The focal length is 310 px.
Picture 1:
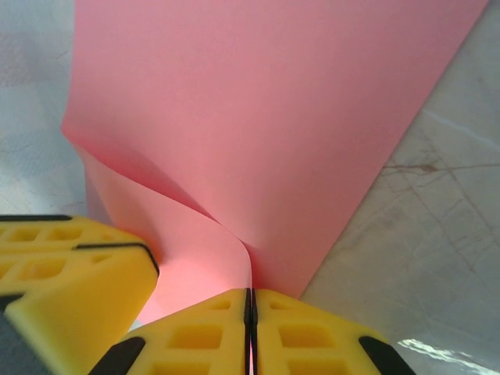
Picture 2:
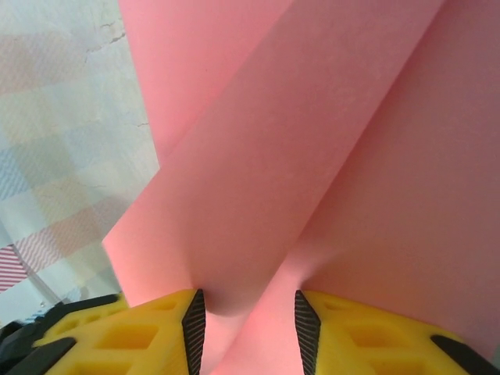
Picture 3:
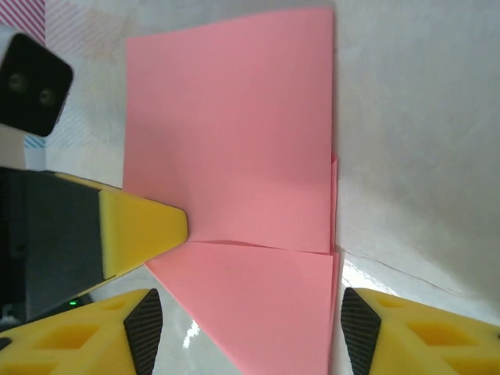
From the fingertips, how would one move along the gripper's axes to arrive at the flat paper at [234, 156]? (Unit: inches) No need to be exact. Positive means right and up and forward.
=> [0, 1, 3]
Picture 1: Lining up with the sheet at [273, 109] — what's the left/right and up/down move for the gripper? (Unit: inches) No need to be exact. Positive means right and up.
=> [0, 2]
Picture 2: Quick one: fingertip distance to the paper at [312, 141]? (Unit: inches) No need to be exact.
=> 2
